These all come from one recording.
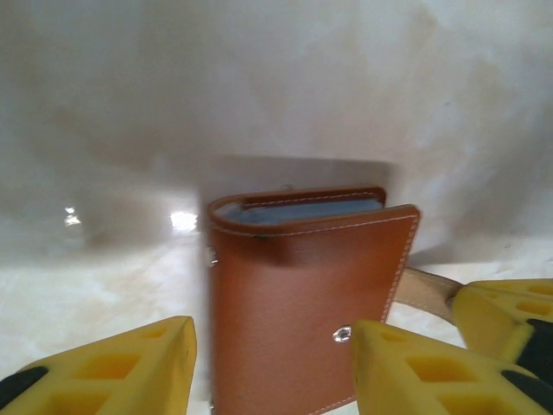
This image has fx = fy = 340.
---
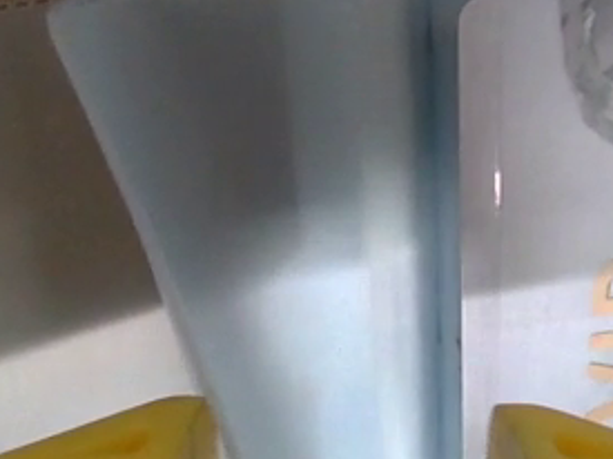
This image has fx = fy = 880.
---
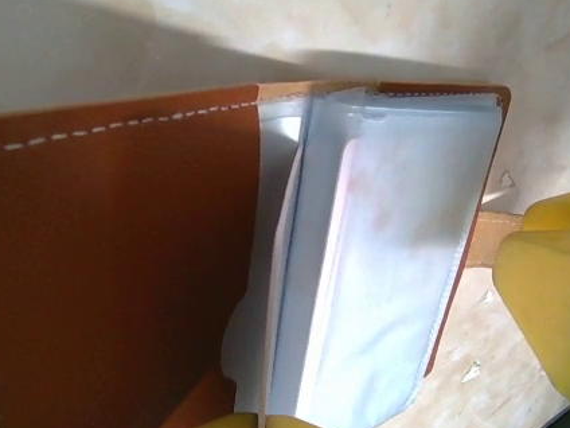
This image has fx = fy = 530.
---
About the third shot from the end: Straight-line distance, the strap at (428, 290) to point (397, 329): 9.0 cm.
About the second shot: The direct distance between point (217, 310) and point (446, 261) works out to 3.0 cm.
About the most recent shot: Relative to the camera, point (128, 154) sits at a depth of 8.3 cm.
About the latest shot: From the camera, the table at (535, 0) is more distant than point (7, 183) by 8.8 cm.
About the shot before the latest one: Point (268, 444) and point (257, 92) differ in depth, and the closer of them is point (257, 92).
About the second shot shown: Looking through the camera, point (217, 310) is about 10.7 cm away.
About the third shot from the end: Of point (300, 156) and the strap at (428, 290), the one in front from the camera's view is point (300, 156).
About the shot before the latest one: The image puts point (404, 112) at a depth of 10.2 cm.
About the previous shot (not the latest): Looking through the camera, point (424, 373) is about 12.2 cm away.
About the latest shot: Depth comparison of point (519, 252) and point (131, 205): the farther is point (519, 252).
